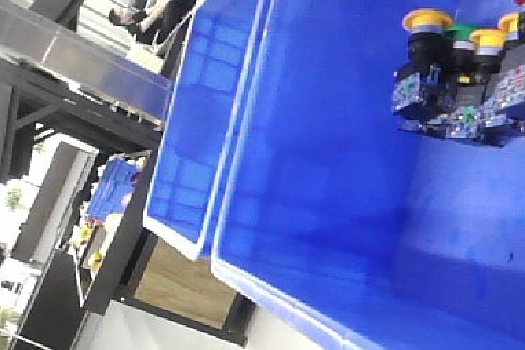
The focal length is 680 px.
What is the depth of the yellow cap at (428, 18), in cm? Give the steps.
True size ≈ 3.8 cm
Edge pixels: (402, 20), (452, 18)
Apparent size = √((452 − 402)² + (20 − 18)²) = 50 px
Distance from the camera = focal length × true size ÷ apparent size = 680 × 3.8 ÷ 50 = 51.7 cm
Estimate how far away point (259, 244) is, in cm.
55.9
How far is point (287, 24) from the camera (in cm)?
54.2
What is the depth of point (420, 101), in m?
0.51
